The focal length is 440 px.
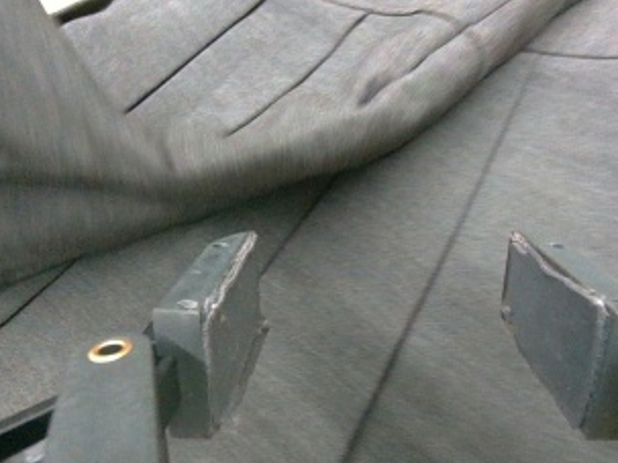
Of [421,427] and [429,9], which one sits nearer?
[421,427]

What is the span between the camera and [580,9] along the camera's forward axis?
0.203 meters

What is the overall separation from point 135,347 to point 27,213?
11.1 cm

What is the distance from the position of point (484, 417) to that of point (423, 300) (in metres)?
0.039

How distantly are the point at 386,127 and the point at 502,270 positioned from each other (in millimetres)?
69

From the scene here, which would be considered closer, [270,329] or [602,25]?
[270,329]

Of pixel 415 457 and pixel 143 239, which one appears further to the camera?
pixel 143 239

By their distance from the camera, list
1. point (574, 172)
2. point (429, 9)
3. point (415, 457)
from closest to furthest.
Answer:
point (415, 457) < point (574, 172) < point (429, 9)

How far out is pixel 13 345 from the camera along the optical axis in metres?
0.163

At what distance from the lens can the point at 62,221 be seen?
0.152 m

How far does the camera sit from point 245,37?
0.228m

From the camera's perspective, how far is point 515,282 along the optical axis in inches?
3.53

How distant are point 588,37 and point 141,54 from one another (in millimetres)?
212

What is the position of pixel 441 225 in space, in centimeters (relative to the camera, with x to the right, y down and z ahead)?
(4.8, -0.2, 15.7)

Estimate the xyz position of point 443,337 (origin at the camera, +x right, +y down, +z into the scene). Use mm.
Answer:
(42, 33, 137)

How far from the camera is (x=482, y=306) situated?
0.139 m

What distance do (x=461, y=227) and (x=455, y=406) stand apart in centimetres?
6.1

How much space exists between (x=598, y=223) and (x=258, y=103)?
145 mm

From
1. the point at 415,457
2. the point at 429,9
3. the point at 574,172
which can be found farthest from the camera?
the point at 429,9

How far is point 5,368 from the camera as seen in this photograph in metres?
0.159

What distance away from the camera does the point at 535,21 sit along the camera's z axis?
195 mm

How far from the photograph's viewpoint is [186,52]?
0.738 ft

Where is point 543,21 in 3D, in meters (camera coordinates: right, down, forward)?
(0.109, -0.098, 0.198)
